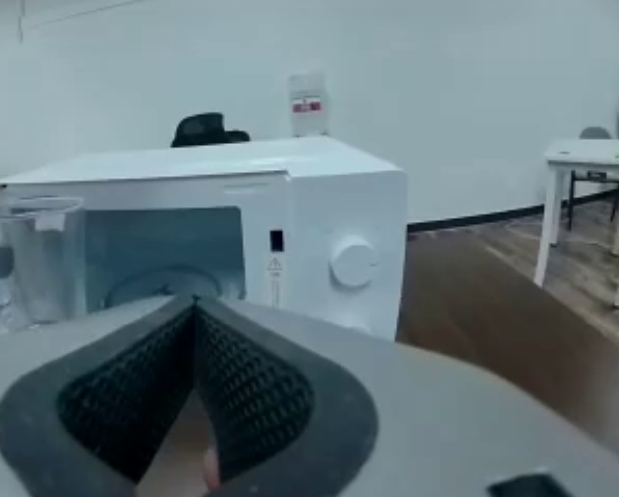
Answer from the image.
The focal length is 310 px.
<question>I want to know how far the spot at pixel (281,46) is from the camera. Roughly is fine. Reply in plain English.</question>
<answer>I'd estimate 80 in.</answer>
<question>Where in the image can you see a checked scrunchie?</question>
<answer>I can't spot any checked scrunchie.</answer>
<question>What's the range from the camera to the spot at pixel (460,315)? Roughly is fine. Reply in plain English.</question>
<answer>Approximately 21 in.</answer>
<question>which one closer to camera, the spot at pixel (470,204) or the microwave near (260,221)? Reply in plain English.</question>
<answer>Should be the microwave near (260,221).</answer>
